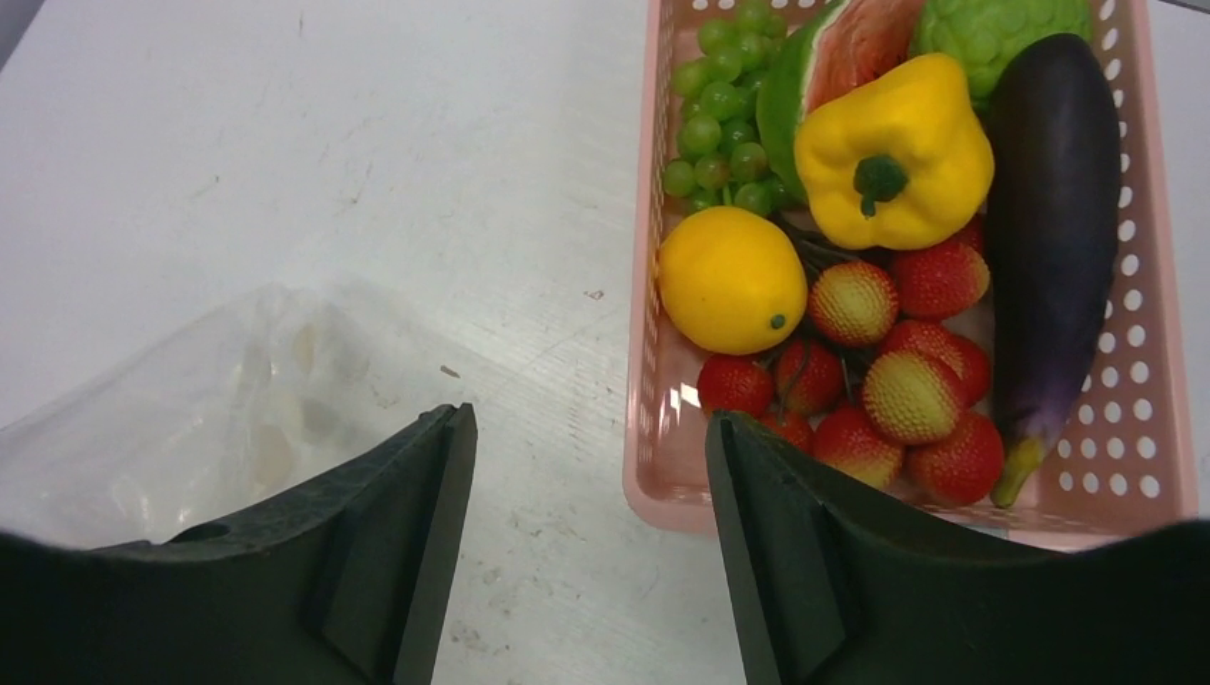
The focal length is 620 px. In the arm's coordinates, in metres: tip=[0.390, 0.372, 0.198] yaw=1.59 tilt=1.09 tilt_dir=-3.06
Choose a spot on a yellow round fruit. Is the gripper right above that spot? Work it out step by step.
Yellow round fruit: at (732, 277)
Where the gripper would land: (623, 441)
Error right in the image ≈ 0.046 m
Error up in the image ≈ 0.069 m
Image right, in the arm's axes = (cos(yaw), sin(yaw)) = (cos(1.59), sin(1.59)) = (-0.019, 1.000)
Image up, in the arm's axes = (-sin(yaw), cos(yaw)) = (-1.000, -0.019)
Move = error right * image right + error up * image up = 0.046 * (-0.019, 1.000) + 0.069 * (-1.000, -0.019) = (-0.070, 0.045) m
Target = tip + move = (0.390, 0.372) + (-0.070, 0.045) = (0.320, 0.417) m
Distance to move = sqrt((-0.070)^2 + 0.045^2) = 0.083 m
Lined up (within 0.02 m)? 0.083 >= 0.02, so no
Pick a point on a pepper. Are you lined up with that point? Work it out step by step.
Pepper: at (892, 149)
Where the gripper would land: (623, 441)
Error right in the image ≈ 0.106 m
Error up in the image ≈ 0.107 m
Image right, in the arm's axes = (cos(yaw), sin(yaw)) = (cos(1.59), sin(1.59)) = (-0.019, 1.000)
Image up, in the arm's axes = (-sin(yaw), cos(yaw)) = (-1.000, -0.019)
Move = error right * image right + error up * image up = 0.106 * (-0.019, 1.000) + 0.107 * (-1.000, -0.019) = (-0.109, 0.104) m
Target = tip + move = (0.390, 0.372) + (-0.109, 0.104) = (0.281, 0.476) m
Distance to move = sqrt((-0.109)^2 + 0.104^2) = 0.151 m
Lined up (within 0.02 m)? 0.151 >= 0.02, so no
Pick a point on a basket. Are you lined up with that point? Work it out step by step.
Basket: at (1110, 488)
Where the gripper would land: (623, 441)
Error right in the image ≈ 0.199 m
Error up in the image ≈ -0.020 m
Image right, in the arm's axes = (cos(yaw), sin(yaw)) = (cos(1.59), sin(1.59)) = (-0.019, 1.000)
Image up, in the arm's axes = (-sin(yaw), cos(yaw)) = (-1.000, -0.019)
Move = error right * image right + error up * image up = 0.199 * (-0.019, 1.000) + (-0.020) * (-1.000, -0.019) = (0.016, 0.199) m
Target = tip + move = (0.390, 0.372) + (0.016, 0.199) = (0.406, 0.571) m
Distance to move = sqrt(0.016^2 + 0.199^2) = 0.200 m
Lined up (within 0.02 m)? 0.200 >= 0.02, so no
